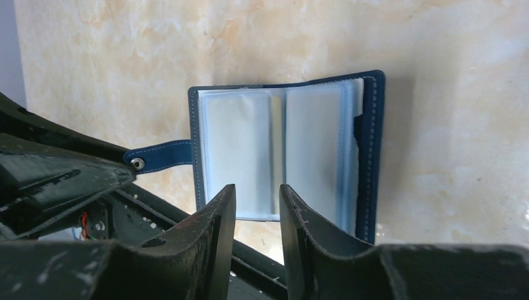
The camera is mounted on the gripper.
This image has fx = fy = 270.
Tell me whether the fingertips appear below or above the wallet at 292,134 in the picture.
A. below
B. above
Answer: A. below
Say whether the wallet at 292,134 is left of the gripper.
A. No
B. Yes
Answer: A. No
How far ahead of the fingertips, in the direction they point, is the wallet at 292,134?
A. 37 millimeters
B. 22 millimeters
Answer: A. 37 millimeters
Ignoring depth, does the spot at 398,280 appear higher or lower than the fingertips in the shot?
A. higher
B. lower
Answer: B. lower
